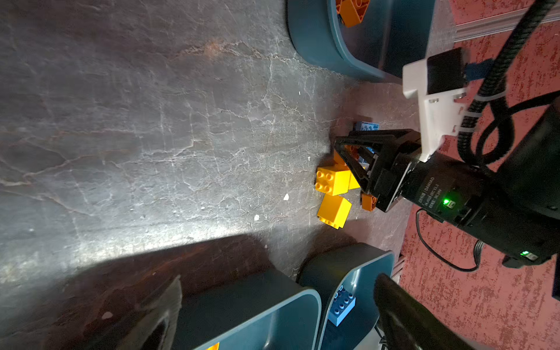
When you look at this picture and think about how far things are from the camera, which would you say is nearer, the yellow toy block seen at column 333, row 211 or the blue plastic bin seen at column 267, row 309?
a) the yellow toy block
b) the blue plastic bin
b
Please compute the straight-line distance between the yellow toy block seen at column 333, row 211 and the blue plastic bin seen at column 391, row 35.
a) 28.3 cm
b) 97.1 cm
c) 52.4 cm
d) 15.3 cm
a
